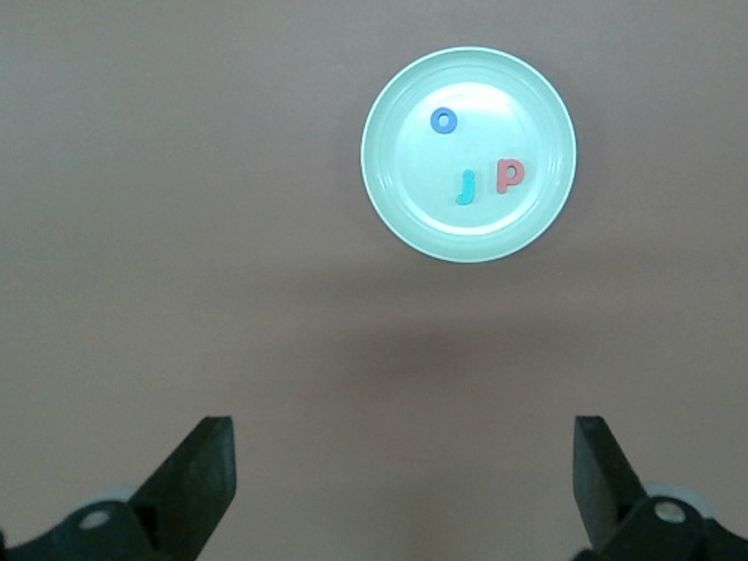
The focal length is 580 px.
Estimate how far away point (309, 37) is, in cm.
54.2
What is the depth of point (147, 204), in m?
0.564
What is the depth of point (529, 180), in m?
0.549
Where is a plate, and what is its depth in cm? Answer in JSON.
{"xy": [469, 141], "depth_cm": 54.7}
